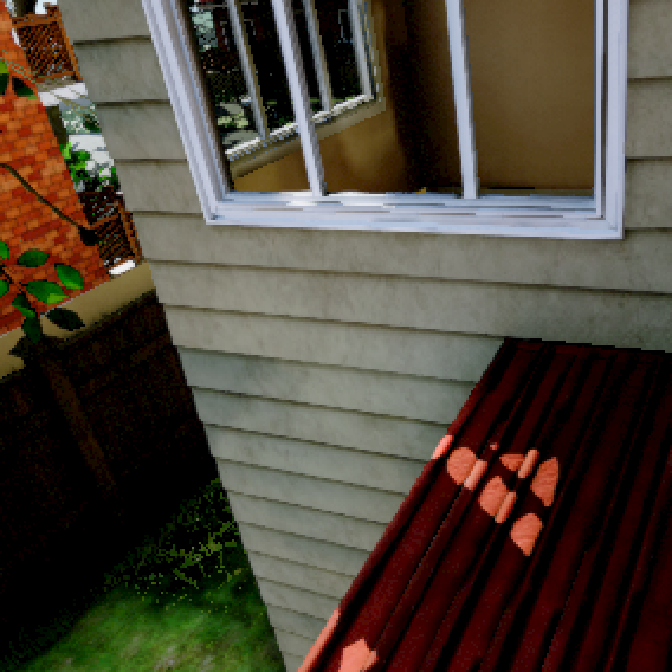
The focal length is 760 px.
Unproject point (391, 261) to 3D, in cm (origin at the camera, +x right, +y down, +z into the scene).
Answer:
(27, -31, 343)

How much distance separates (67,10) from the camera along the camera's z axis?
12.5 feet

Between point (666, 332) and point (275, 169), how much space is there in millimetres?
2822

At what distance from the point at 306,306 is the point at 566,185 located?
3063mm

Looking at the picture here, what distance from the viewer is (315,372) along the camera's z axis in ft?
13.1

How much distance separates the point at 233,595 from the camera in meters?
7.39

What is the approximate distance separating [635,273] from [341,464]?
200 centimetres

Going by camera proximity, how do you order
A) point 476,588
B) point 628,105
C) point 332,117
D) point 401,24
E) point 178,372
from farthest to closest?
point 178,372, point 401,24, point 332,117, point 628,105, point 476,588

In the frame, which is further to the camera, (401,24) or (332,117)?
(401,24)

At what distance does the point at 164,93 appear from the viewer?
12.1 feet

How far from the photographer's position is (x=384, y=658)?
6.77ft

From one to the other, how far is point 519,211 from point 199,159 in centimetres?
156

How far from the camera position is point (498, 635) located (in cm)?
202

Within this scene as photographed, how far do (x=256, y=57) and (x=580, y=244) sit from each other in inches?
1377

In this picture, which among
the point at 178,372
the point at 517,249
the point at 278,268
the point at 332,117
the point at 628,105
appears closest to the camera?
the point at 628,105

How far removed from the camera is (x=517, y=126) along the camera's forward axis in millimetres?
5983

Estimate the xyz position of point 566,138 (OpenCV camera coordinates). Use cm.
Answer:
(177, -145, 581)

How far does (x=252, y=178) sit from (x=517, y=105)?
232cm

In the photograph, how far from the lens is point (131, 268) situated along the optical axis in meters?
14.9

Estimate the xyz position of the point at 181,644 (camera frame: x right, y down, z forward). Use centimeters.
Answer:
(-140, 287, 691)

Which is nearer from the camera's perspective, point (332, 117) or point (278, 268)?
point (278, 268)

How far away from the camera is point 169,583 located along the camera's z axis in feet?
25.4
